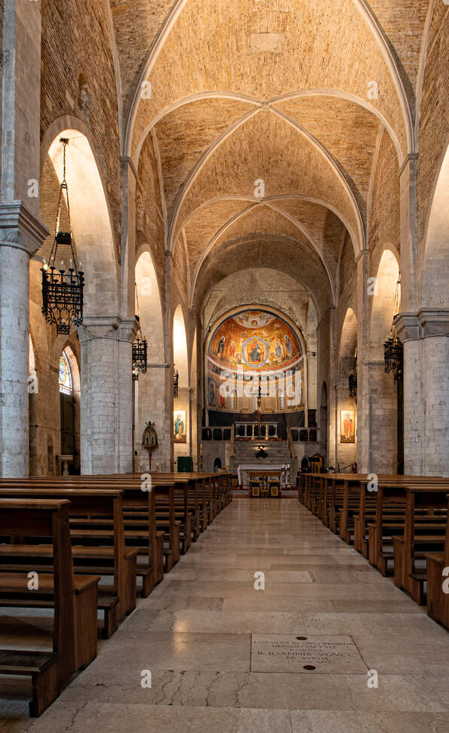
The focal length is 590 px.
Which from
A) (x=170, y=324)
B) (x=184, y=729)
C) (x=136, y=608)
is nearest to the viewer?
(x=184, y=729)

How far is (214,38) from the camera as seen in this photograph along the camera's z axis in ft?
43.3

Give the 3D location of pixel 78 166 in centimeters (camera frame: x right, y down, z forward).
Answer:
(-250, -341, 1075)

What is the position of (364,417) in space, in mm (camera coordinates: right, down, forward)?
(3748, 1367, 15648)

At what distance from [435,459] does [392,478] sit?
297 cm

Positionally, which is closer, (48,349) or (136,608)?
(136,608)

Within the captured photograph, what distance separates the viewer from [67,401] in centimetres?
2207

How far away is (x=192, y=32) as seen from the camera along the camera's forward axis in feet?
42.0

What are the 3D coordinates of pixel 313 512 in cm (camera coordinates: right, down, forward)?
(187, 309, 1216)

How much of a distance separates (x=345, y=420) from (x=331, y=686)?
19.1 meters

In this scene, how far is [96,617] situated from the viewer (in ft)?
10.2

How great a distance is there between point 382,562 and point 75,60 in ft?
28.6

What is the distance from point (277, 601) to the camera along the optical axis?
4244 millimetres

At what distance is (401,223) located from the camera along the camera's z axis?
12166 mm

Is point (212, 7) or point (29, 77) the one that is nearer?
point (29, 77)

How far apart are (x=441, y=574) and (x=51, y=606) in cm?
232

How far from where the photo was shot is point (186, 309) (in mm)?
23065

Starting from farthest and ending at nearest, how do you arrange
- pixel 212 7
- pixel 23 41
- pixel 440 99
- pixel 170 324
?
pixel 170 324
pixel 212 7
pixel 440 99
pixel 23 41

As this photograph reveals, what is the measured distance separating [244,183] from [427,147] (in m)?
9.31

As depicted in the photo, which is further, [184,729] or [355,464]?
[355,464]

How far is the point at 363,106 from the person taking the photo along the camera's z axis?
1375 centimetres

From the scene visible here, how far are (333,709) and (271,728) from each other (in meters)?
0.33

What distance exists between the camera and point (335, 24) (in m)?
12.4
